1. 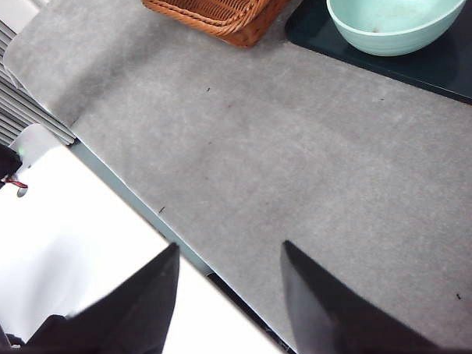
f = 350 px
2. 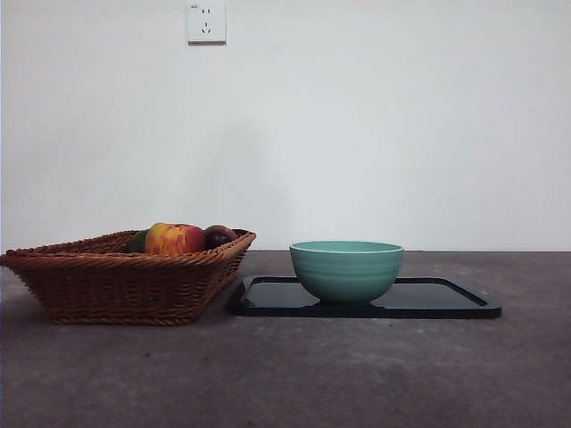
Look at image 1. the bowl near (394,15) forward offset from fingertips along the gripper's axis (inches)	11.6
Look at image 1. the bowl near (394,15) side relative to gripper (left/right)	right
